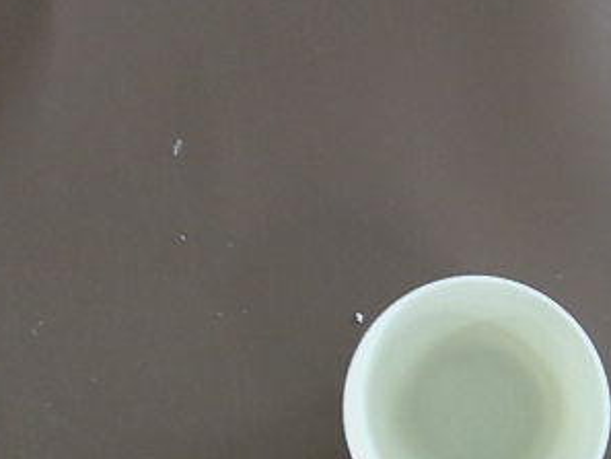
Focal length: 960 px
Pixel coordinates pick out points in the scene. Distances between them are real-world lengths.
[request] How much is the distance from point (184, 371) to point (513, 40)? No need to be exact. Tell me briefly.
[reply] I'd say 19 centimeters.
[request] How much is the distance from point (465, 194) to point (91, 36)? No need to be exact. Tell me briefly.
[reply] I'd say 17 centimeters.
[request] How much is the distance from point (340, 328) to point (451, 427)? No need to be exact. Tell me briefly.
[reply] I'd say 8 centimeters.
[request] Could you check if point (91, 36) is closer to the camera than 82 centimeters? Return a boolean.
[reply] true
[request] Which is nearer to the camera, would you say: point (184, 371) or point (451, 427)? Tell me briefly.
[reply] Point (451, 427) is closest.
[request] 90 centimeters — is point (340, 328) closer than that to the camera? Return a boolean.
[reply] true
